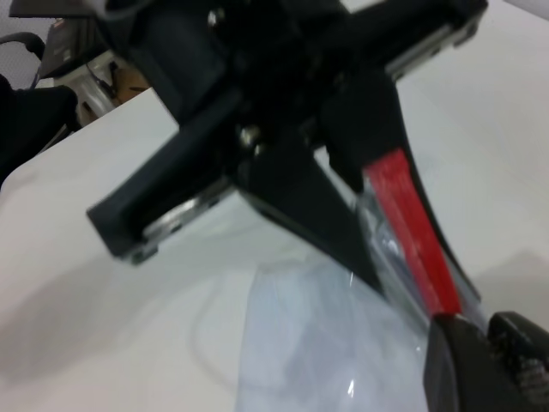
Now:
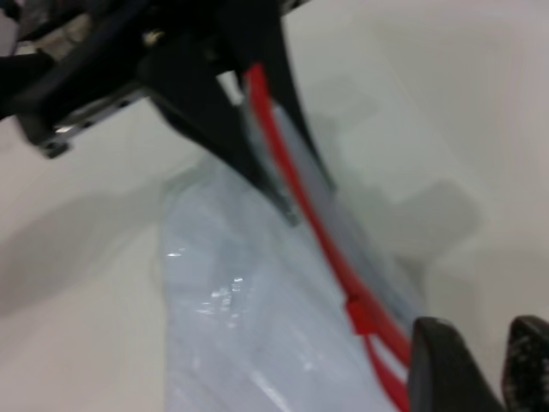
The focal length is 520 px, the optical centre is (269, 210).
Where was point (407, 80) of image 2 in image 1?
[453, 126]
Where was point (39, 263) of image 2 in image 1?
[64, 313]
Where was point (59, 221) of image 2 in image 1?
[86, 267]
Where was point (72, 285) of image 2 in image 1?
[99, 339]
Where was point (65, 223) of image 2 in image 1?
[92, 270]
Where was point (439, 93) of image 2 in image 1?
[490, 141]
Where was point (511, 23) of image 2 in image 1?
out of view
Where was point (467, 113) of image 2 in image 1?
[522, 164]
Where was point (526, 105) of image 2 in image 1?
out of view
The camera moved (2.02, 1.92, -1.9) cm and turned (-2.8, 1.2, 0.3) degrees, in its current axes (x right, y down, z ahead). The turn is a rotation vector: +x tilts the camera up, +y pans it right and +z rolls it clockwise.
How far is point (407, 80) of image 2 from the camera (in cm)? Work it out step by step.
Same point in image 1: (453, 126)
Lens distortion: small
Without the rotation = (453, 126) rotated by (2.8, -1.2, -0.3) degrees = (442, 99)
Shift in x = 442 − 407 = 35 px
Pixels from centre = 442 − 269 = 173 px
Depth = (focal length × move right − pixels from centre × move ahead) / shift = (520 × 2.02 − 173 × (-1.9)) / 35 = (1050.4 − (-328.7)) / 35 = 1379.1 / 35 = 39.4 cm
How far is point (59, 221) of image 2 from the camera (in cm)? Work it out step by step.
Same point in image 1: (86, 267)
Lens distortion: small
Without the rotation = (86, 267) rotated by (2.8, -1.2, -0.3) degrees = (75, 243)
Shift in y = 243 − 221 = 22 px
Pixels from centre = 243 − 210 = 33 px
Depth = (focal length × move down − pixels from centre × move ahead) / shift = (520 × 1.92 − 33 × (-1.9)) / 22 = (998.4 − (-62.7)) / 22 = 1061.1 / 22 = 48.2 cm
